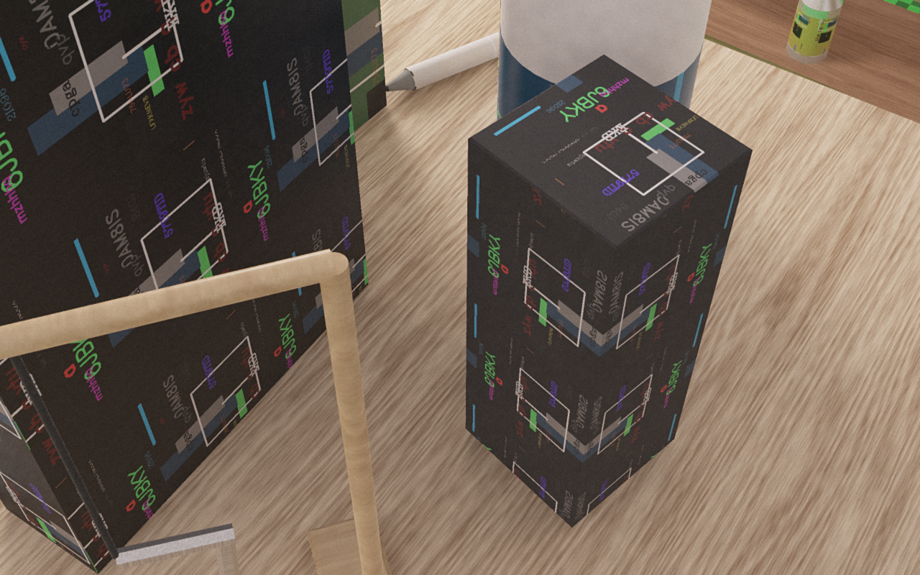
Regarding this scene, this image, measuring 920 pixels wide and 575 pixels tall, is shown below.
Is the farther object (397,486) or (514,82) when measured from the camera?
(397,486)

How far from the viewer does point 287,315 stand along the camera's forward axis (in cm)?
53.7

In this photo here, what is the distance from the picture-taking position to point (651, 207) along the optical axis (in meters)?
0.374

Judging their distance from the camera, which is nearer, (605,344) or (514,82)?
(605,344)

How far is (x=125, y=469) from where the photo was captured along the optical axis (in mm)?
474

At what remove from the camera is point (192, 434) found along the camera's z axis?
50.9 centimetres

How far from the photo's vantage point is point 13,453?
1.420 ft

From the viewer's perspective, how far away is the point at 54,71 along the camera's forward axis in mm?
344

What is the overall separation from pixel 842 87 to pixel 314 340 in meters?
1.452

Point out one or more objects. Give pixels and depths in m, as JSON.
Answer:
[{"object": "marker", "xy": [446, 64], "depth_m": 0.697}]

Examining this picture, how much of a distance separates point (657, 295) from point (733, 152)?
5.8cm

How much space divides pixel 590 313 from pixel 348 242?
19.3 centimetres

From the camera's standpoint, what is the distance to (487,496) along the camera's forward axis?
0.518 metres

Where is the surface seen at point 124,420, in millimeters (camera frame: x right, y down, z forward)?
(-136, 54, 458)

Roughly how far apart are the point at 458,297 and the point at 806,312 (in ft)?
0.596

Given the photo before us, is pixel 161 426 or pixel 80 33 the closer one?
pixel 80 33

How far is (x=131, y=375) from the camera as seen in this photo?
0.449 m

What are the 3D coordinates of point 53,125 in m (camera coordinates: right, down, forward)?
(-0.127, -0.051, 0.353)
